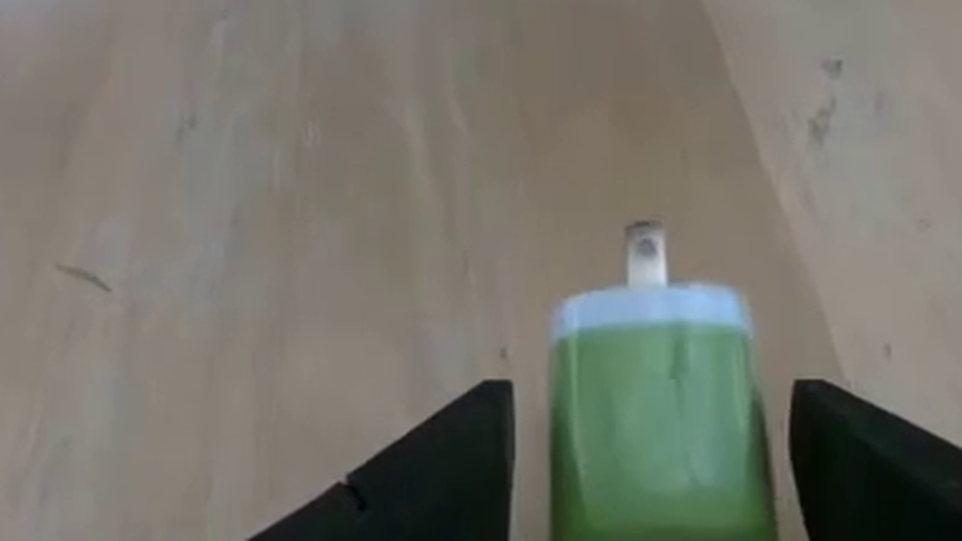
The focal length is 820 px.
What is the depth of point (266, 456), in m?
0.133
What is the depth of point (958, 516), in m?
0.068
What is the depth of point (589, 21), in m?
0.198
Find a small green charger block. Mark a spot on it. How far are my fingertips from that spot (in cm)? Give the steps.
Where the fingertips would meet: at (649, 413), depth ≈ 10.9 cm
Small green charger block: at (660, 461), depth ≈ 10.0 cm
Forward = object depth − fingertip depth = 10.0 − 10.9 = -0.9 cm
Right of the fingertips ≈ 0.0 cm
Down from the fingertips ≈ 0.4 cm
Straight-line distance = √(forward² + right² + down²) = √((-0.9)² + 0.0² + 0.4²) = 1.0 cm
